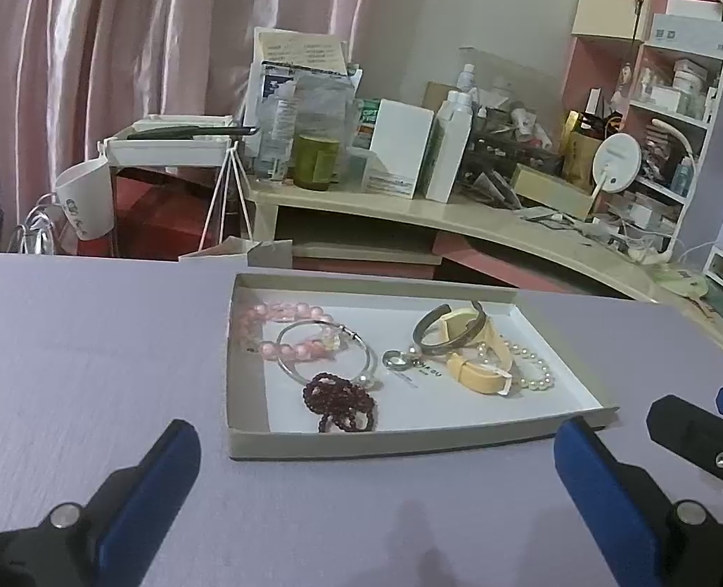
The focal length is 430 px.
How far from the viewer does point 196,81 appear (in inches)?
34.06

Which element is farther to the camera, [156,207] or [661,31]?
[661,31]

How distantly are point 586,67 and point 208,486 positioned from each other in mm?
1490

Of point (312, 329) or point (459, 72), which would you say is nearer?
point (312, 329)

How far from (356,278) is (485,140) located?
816 millimetres

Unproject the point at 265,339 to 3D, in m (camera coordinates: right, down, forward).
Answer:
(-0.077, 0.036, 0.337)

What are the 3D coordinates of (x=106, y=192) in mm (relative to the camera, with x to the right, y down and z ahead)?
(-392, -156, 569)

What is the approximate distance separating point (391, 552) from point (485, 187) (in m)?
0.930

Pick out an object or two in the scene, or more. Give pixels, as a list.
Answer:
- lilac table [1, 353]

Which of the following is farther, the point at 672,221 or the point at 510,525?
the point at 672,221

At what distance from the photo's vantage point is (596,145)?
3.370 ft

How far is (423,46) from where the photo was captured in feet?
3.359

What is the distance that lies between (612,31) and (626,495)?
135.1 cm

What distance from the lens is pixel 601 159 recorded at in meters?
1.002

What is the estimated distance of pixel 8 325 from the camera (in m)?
0.280

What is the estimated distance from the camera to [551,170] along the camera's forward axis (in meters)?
1.136

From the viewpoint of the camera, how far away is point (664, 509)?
0.206 feet

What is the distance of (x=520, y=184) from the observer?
1003mm
